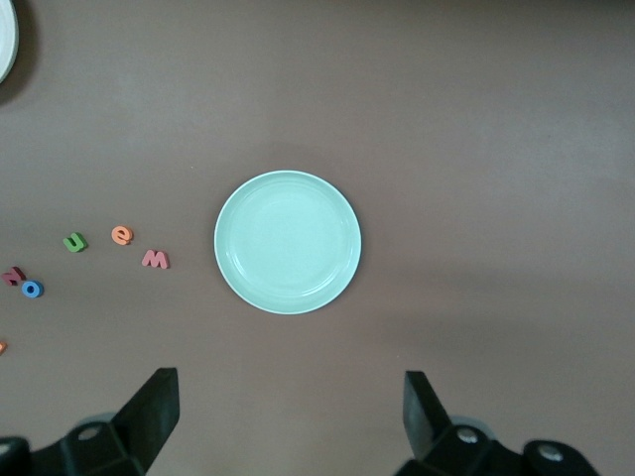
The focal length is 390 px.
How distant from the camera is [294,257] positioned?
0.545 metres

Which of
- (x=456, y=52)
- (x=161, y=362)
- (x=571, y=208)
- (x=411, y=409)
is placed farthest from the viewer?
(x=161, y=362)

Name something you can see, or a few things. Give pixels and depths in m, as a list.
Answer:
- green plate [287,243]: 0.541 m

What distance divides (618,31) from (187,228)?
0.633 meters

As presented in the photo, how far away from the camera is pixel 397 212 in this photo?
53.9 cm

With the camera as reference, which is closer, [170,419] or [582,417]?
[170,419]

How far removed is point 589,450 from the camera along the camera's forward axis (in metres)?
0.596

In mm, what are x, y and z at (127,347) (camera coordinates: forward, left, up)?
(576, 291, -163)

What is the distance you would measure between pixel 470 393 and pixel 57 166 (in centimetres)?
68.8

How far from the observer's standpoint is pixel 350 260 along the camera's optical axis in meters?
0.532

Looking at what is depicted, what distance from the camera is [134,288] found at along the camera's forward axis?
56.0cm

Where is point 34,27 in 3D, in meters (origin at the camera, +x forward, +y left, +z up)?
(0.501, 0.375, 0.279)

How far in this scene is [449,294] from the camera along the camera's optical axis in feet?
1.829

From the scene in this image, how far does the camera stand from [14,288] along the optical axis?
56.1 cm

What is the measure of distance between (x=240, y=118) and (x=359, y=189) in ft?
0.619

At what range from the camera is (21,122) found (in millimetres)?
521

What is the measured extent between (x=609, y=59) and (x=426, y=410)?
595mm

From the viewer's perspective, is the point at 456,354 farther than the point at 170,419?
Yes
